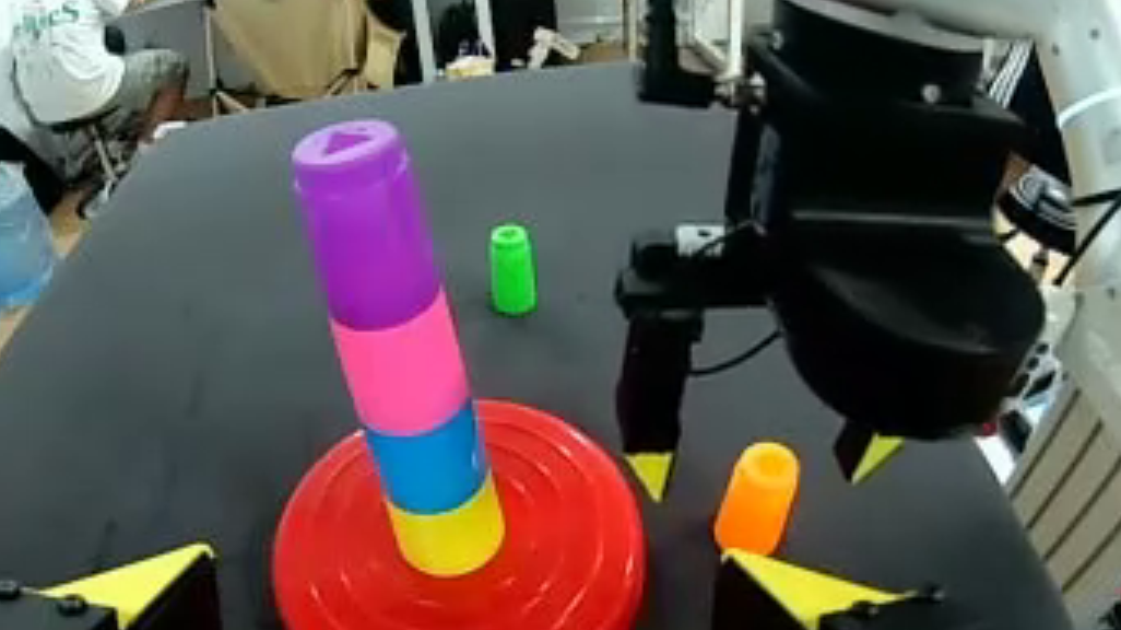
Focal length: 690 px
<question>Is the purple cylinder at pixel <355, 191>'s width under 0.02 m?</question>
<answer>no</answer>
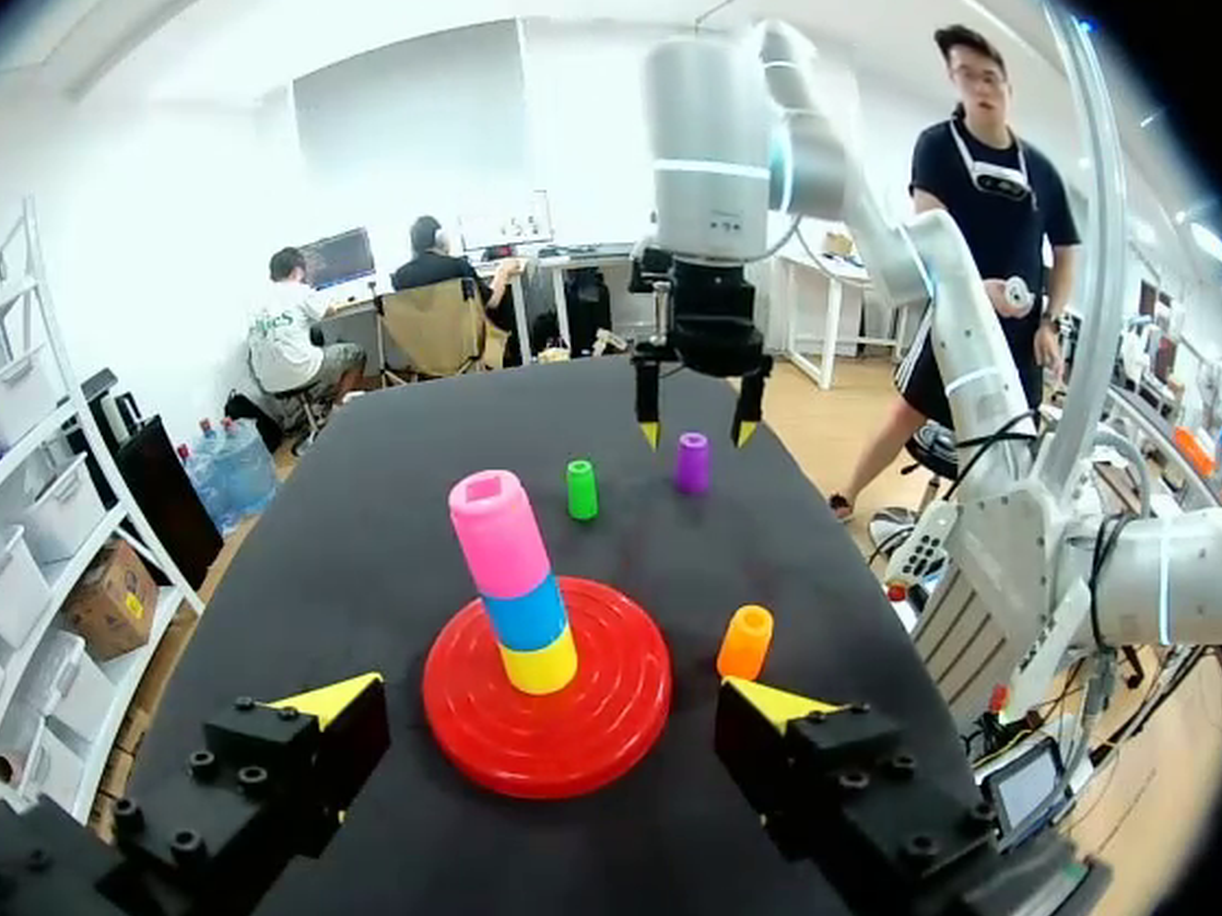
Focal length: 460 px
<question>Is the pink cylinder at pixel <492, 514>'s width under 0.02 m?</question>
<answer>no</answer>
